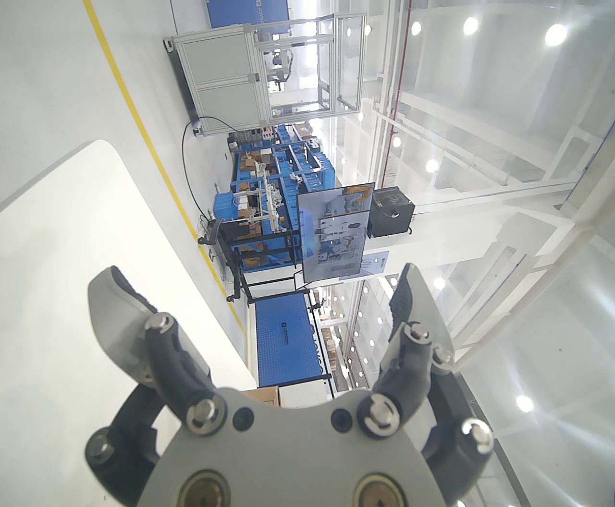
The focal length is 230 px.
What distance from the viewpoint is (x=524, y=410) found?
3.563 meters

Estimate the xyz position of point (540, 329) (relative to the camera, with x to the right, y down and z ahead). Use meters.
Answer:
(4.207, 1.218, 3.609)

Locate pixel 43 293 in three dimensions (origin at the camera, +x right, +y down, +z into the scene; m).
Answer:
(-0.201, 0.028, 0.170)

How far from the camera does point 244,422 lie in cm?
6.0

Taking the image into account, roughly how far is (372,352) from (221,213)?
5.473 m

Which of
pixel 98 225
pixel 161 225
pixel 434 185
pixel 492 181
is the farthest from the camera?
pixel 434 185

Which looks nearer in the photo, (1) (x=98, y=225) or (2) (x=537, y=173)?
(1) (x=98, y=225)

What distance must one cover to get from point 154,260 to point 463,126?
5.185 meters

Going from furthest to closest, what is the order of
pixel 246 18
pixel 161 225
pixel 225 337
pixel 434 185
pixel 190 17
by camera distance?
1. pixel 434 185
2. pixel 246 18
3. pixel 190 17
4. pixel 161 225
5. pixel 225 337

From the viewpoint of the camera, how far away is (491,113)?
3.427m

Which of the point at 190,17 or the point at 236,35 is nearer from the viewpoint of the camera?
the point at 236,35

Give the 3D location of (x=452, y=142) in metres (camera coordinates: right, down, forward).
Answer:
(2.948, -2.148, 4.129)

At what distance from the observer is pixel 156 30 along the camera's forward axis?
186.3cm

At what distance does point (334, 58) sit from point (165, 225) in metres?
2.931

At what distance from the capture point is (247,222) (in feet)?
9.041

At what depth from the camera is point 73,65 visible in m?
0.971

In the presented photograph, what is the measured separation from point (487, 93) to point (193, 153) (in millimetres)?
4538

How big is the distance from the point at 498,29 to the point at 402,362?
5.444 m

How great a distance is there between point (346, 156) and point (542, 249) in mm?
4442

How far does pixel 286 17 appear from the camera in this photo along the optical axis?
9.579 ft

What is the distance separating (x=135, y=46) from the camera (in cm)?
153.1

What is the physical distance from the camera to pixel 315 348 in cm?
355.4
